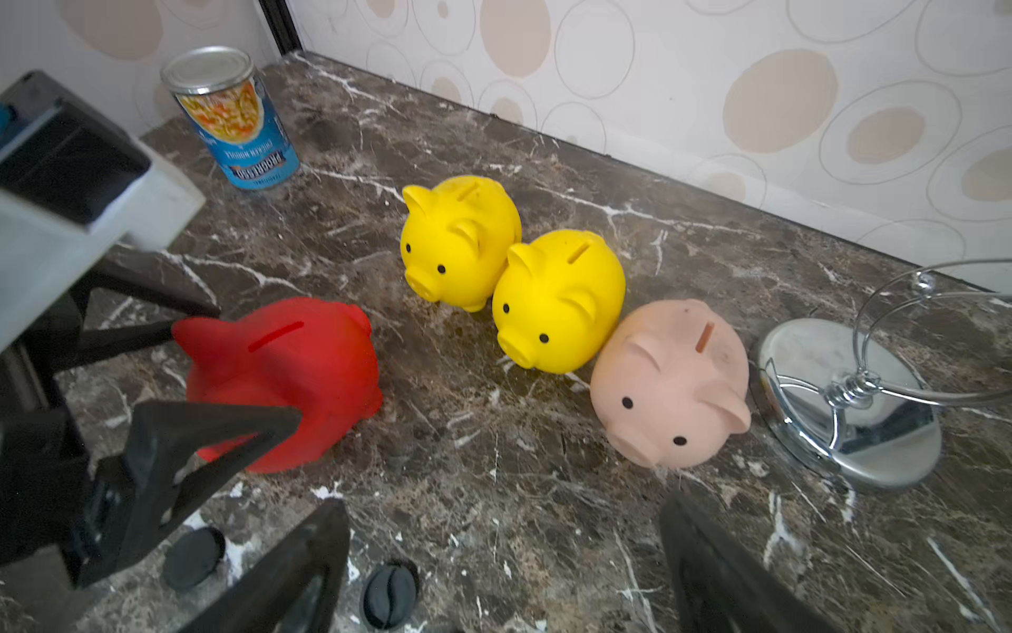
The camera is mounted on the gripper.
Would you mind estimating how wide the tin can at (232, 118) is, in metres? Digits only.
0.080
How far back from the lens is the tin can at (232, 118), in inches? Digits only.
14.5
